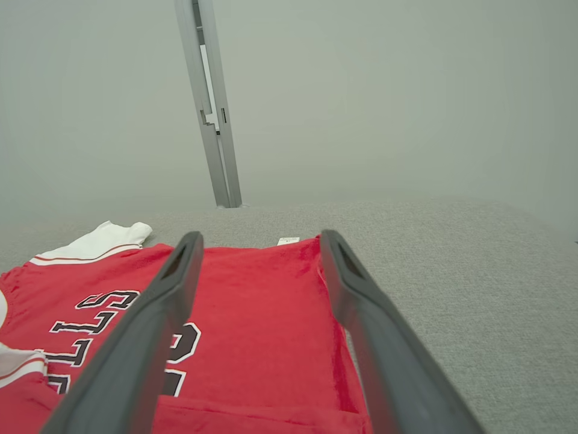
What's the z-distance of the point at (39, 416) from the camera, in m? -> 0.202 metres
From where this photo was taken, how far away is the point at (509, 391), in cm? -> 22.3 centimetres
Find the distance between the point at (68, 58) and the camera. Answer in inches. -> 26.1 inches
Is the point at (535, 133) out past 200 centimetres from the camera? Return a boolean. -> False
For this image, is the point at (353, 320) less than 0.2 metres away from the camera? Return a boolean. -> True
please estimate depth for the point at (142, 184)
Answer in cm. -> 82.0 centimetres
